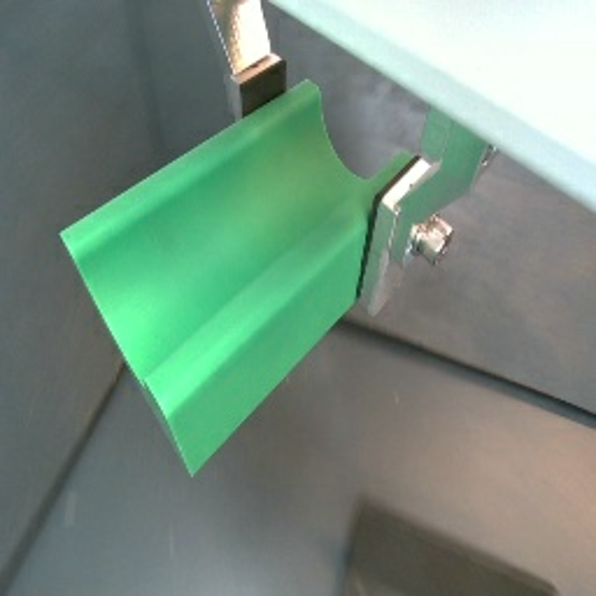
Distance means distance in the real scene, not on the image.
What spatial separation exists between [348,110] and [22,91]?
0.254 metres

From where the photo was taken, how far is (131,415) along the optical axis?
29.0cm

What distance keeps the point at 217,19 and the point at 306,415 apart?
224 mm

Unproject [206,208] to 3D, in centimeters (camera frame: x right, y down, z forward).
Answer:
(-3.2, -2.6, 13.8)

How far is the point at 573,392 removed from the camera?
0.976ft

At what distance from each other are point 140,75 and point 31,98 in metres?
0.100

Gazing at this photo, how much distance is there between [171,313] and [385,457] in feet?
0.701

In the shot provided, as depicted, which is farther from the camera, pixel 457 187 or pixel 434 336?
pixel 434 336

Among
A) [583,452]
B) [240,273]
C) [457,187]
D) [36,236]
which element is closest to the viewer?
[457,187]

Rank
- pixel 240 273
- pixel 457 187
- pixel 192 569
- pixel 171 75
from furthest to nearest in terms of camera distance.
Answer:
pixel 171 75
pixel 192 569
pixel 240 273
pixel 457 187

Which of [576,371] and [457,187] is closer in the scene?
[457,187]

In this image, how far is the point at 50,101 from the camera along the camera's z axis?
0.282 meters

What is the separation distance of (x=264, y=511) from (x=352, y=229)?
0.194 metres

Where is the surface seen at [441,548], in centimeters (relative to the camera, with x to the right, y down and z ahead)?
(9.3, 11.5, 22.3)

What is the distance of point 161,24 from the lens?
0.338 meters

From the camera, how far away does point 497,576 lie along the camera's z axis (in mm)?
217

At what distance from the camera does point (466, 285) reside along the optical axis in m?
0.306

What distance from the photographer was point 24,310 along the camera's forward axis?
0.254 m

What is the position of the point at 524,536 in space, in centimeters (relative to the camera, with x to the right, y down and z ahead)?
(16.9, 12.8, 26.0)

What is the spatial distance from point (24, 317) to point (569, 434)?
42.4 cm

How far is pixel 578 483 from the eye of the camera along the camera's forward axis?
27.8cm

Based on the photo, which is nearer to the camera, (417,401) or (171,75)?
(417,401)

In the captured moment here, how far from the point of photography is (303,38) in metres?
0.314
